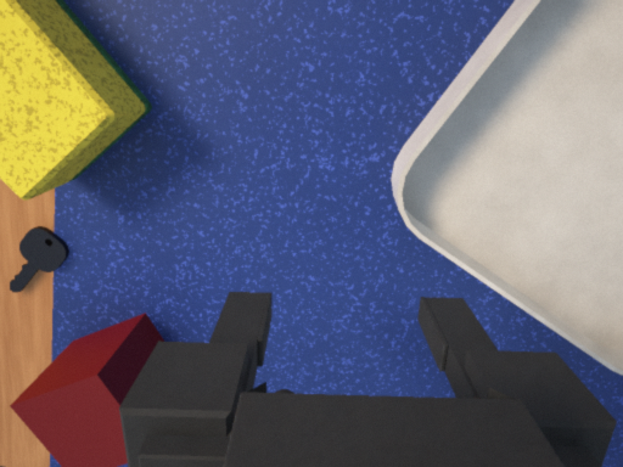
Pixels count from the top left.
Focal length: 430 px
[INFO] the sponge at pixel (57,96) z-depth: 0.160 meters
[INFO] the block at pixel (88,394) z-depth: 0.195 meters
[INFO] the key at pixel (39,255) z-depth: 0.225 meters
[INFO] point (128,360) z-depth: 0.212 meters
[INFO] point (18,12) z-depth: 0.151 meters
